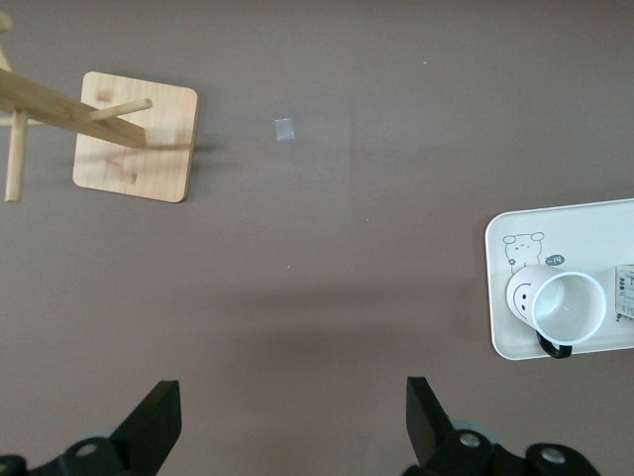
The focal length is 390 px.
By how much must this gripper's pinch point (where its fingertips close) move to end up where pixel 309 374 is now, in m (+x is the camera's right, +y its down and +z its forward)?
(-0.006, 0.136, 0.414)

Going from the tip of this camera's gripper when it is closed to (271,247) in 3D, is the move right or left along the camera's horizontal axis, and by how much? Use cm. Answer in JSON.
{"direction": "left", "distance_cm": 6.0}

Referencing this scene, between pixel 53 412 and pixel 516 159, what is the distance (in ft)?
2.594

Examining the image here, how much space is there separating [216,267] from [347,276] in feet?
0.631

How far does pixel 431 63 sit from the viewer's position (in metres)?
0.533

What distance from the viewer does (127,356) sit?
578 mm

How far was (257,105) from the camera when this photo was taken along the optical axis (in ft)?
1.774

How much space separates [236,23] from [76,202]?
0.344m

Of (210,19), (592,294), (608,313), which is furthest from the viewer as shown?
(608,313)

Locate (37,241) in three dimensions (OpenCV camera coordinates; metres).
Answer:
(-0.419, -0.001, 0.562)

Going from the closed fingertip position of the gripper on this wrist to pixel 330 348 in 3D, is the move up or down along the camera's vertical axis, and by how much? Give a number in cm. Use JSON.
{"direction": "down", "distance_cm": 9.6}

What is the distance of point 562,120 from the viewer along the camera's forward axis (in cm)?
53.9

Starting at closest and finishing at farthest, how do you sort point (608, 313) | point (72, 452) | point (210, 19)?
1. point (72, 452)
2. point (210, 19)
3. point (608, 313)

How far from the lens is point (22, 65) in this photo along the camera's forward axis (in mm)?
537

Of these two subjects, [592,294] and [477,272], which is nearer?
[592,294]

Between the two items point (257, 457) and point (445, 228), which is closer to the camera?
point (445, 228)

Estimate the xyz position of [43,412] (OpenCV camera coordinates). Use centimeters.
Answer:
(-42.8, 26.2, 58.8)

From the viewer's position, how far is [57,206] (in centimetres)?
55.7

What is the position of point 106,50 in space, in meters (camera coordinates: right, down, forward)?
(-0.300, -0.270, 0.534)

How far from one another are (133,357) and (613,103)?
0.789m

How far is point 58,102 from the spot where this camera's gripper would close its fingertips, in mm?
312

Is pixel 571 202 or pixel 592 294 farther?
pixel 571 202

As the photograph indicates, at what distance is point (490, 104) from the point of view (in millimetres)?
538

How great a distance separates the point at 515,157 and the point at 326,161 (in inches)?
10.64

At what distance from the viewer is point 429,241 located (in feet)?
1.829

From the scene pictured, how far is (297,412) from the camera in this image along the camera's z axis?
58.4cm

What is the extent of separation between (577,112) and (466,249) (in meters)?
0.246
